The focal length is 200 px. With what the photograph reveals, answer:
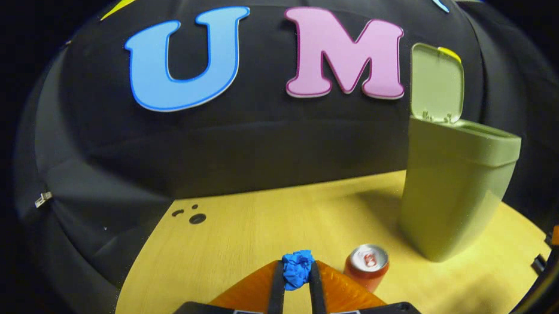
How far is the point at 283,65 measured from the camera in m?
0.42

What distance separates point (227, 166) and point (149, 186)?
297 mm

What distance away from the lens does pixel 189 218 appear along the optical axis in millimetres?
507

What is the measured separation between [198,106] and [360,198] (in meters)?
0.53

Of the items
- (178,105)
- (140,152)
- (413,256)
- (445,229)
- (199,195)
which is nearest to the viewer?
(445,229)

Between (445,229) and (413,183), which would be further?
(413,183)

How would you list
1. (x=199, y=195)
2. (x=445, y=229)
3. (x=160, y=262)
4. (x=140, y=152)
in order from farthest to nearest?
(x=199, y=195), (x=140, y=152), (x=160, y=262), (x=445, y=229)

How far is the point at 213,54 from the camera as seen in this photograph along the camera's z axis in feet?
1.25

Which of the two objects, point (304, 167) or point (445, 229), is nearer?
point (445, 229)

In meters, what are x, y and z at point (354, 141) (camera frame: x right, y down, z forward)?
(0.222, -0.057, 0.545)

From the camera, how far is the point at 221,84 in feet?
1.37

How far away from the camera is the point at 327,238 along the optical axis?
1.239 ft

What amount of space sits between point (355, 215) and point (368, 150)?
247 mm

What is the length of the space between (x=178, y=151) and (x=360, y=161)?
21.95 inches

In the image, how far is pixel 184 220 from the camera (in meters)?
0.49

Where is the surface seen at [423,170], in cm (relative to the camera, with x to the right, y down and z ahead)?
(27.0, 2.0, 28.8)

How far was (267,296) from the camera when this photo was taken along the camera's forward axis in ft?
0.24

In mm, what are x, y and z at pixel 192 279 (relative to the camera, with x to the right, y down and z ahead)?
(-183, 266, 279)

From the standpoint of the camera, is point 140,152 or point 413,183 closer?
point 413,183

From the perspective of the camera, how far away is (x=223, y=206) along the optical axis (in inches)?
22.04

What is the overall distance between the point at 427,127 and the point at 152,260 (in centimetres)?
66.2

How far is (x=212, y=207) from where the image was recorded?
1.850ft

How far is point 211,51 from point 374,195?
633 millimetres
